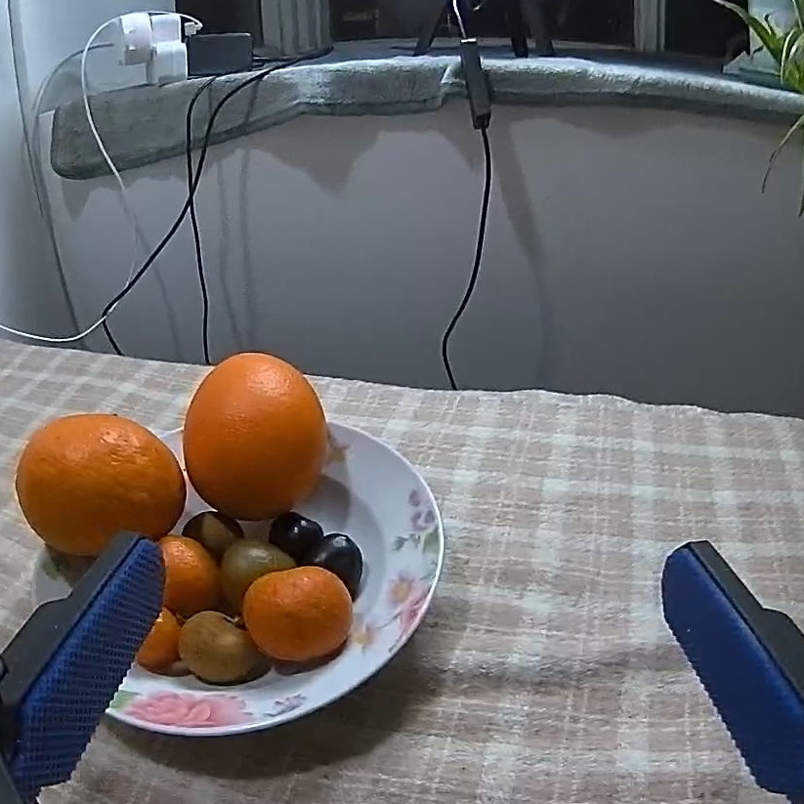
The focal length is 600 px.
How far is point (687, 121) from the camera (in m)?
0.395
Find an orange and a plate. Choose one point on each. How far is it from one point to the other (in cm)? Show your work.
Orange: pixel (255, 430), depth ≈ 24.4 cm
Plate: pixel (368, 496), depth ≈ 27.6 cm
Gap in the image plane ≈ 5.6 cm
Depth gap = 27.6 − 24.4 = 3.2 cm
Total distance = √(gap in the image plane² + depth gap²) = √(5.6² + 3.2²) = 6.4 cm
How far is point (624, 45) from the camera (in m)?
1.028
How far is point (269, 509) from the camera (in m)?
0.250
